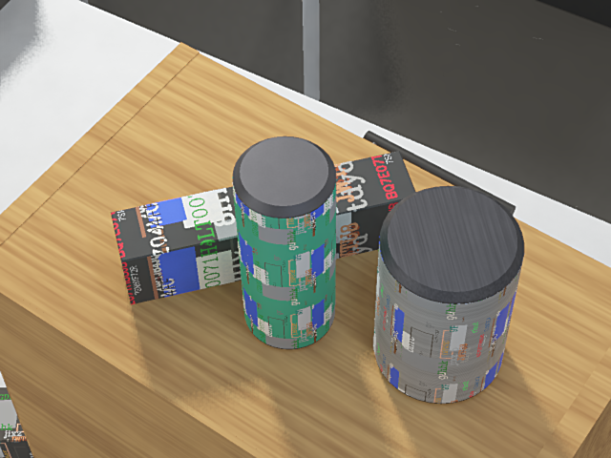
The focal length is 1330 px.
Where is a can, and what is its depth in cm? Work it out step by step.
Position in the image: (286, 239)
Edges: (238, 242), (335, 242)
Size in the image = 335 - 238 = 97 px
Real size ≈ 5.1 cm
Distance = focal length · real size / size in the image = 1330 · 5.1 / 97 = 69.9 cm
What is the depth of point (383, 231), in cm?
68.1
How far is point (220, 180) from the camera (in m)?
0.840
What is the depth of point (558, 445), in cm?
72.6
